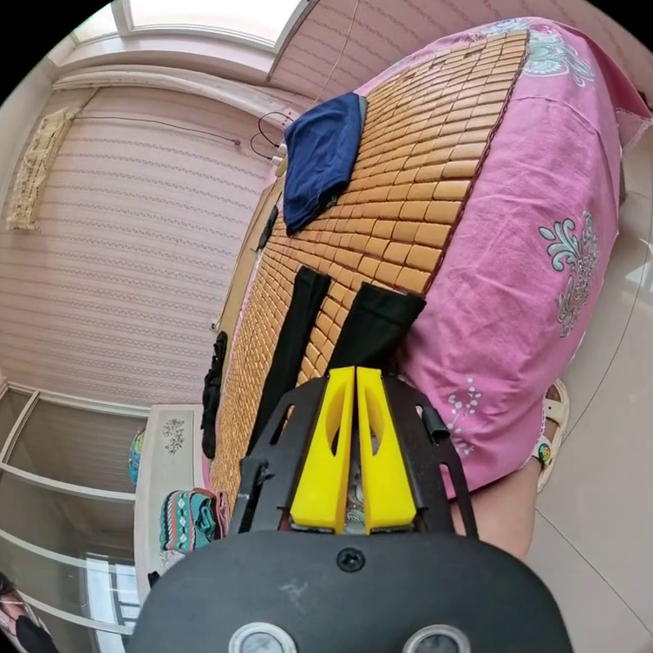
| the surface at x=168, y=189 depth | 1.6 m |
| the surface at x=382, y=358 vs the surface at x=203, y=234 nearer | the surface at x=382, y=358 |
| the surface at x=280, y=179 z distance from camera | 1.3 m |
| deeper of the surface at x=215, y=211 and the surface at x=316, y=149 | the surface at x=215, y=211 |
